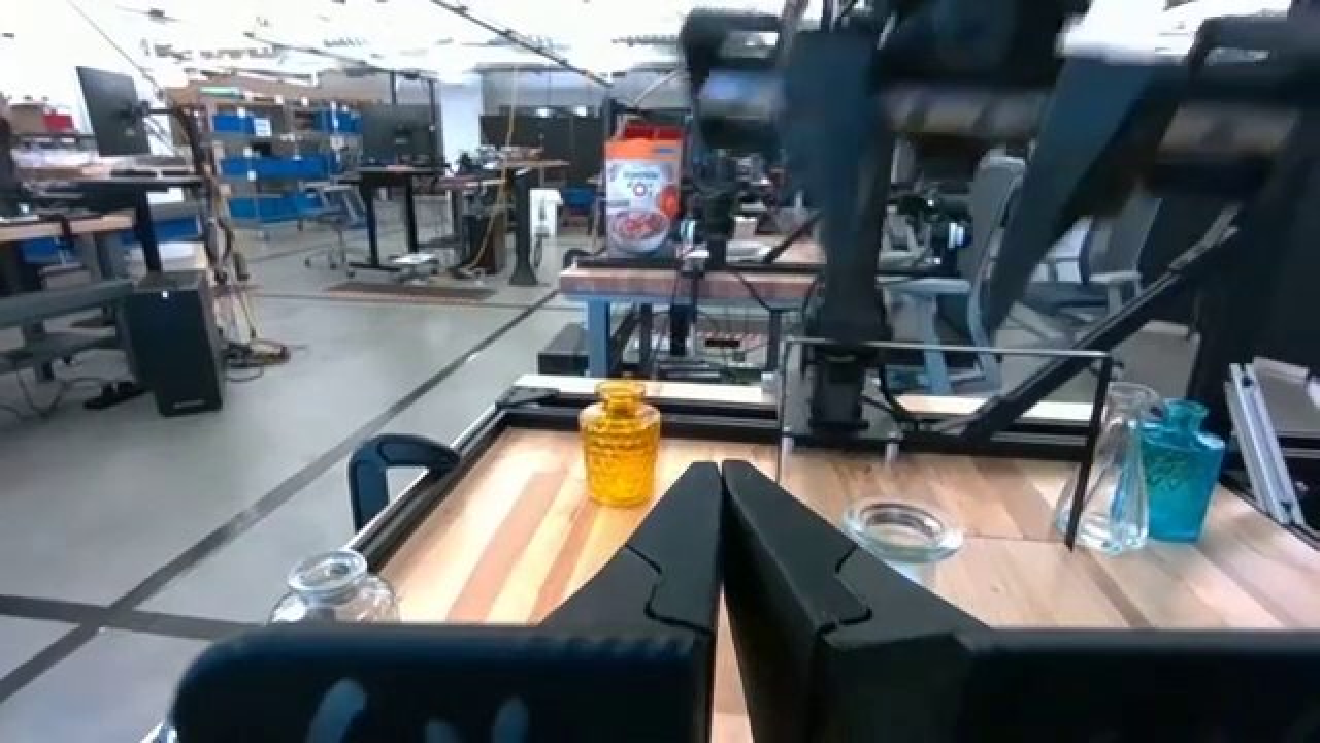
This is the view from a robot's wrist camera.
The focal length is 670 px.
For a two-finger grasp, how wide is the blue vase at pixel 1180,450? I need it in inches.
Roughly 2 in.

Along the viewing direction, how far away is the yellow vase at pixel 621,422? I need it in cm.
Roughly 59 cm.

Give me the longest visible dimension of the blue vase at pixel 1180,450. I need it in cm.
Roughly 11 cm.

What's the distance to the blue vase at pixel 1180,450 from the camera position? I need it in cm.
Roughly 53 cm.

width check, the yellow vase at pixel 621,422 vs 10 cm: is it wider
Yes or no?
No.

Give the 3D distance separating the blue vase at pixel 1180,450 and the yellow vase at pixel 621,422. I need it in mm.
Roughly 456 mm.

